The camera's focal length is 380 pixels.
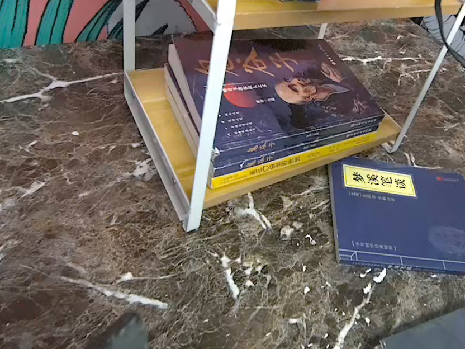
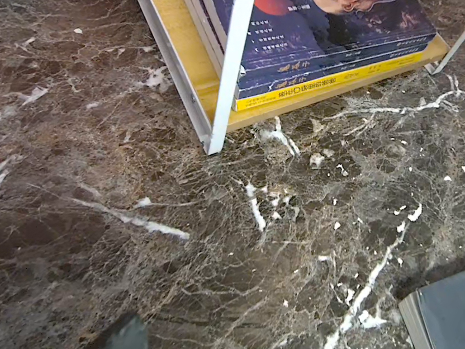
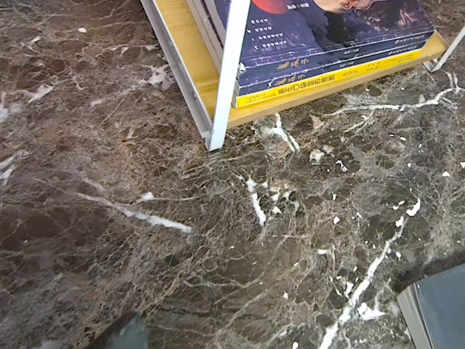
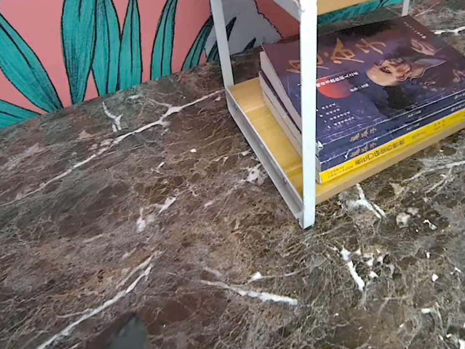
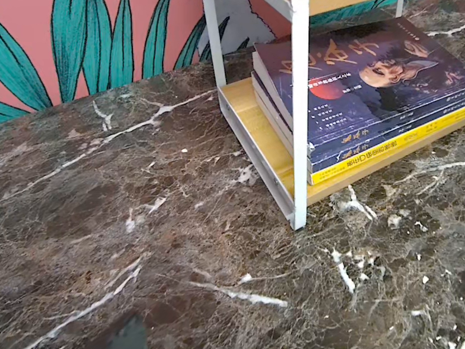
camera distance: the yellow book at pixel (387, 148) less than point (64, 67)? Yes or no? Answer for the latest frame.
Yes
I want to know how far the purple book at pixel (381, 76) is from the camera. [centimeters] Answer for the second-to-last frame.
Approximately 36.5cm
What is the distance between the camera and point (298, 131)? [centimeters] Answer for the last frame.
Approximately 27.8cm
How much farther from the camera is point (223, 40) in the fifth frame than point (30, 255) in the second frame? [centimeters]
30.6cm
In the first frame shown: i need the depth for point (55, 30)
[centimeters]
Approximately 55.5cm
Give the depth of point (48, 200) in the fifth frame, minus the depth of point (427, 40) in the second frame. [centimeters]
11.5cm
